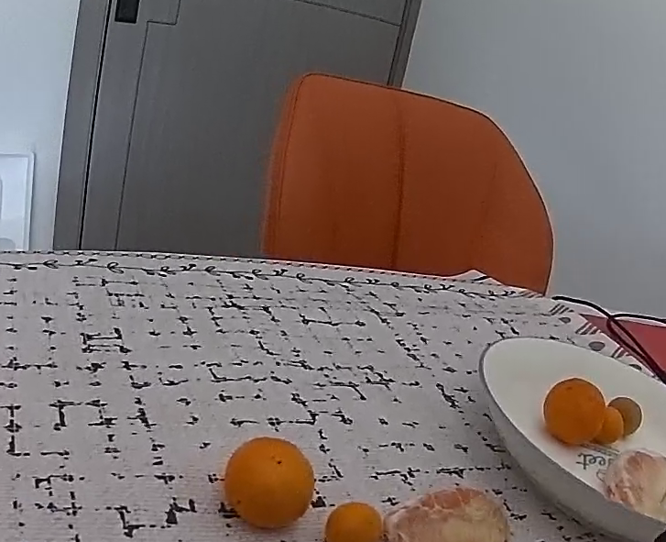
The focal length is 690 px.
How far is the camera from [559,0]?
53.59 inches

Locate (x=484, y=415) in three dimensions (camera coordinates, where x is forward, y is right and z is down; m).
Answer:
(0.424, 0.098, 0.089)

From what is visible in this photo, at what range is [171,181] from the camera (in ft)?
5.705

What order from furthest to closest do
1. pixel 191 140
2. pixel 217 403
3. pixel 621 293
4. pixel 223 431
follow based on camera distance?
pixel 191 140 > pixel 621 293 > pixel 217 403 > pixel 223 431

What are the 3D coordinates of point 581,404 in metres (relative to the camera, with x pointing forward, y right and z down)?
(0.399, 0.156, 0.076)

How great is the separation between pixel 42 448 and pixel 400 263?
727mm

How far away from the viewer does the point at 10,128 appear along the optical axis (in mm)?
1521

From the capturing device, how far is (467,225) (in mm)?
986

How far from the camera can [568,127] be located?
4.425ft

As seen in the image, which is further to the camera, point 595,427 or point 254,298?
point 254,298

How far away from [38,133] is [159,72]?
1.099 feet

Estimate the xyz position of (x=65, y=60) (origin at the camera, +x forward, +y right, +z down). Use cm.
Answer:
(152.2, -62.2, -53.8)

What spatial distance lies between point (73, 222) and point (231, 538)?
1545 millimetres

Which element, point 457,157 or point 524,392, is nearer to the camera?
point 524,392

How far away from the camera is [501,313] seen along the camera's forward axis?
1.971ft

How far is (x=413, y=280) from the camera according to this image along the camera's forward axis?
0.636 m

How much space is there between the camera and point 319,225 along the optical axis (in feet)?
2.660

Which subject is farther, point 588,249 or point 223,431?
point 588,249

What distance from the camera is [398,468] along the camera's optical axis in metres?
0.344

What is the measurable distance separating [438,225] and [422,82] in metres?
0.967

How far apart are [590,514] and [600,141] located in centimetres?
110.3

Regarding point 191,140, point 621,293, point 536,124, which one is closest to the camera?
point 621,293

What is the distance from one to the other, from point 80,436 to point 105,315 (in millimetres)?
140
